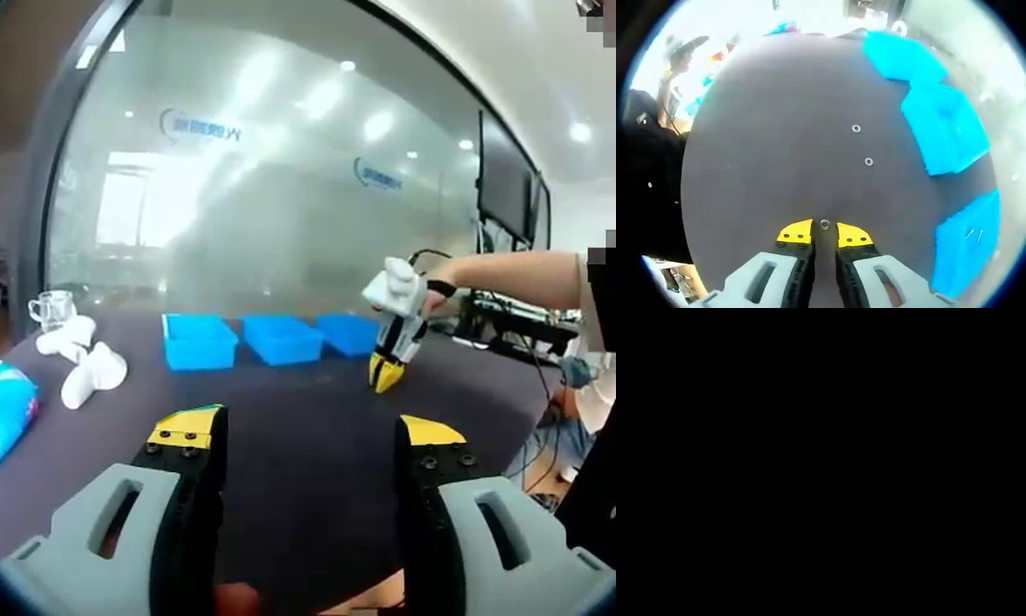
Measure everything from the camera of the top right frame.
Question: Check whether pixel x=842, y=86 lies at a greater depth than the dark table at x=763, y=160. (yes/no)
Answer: Yes.

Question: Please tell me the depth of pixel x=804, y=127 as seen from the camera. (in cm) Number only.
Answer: 15.1

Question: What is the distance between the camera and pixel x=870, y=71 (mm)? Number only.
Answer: 193

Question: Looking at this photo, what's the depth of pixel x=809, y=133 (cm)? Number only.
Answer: 14.9

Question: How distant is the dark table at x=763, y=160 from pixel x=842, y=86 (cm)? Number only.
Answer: 14.5

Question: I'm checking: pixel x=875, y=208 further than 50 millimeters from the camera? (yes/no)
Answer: Yes.

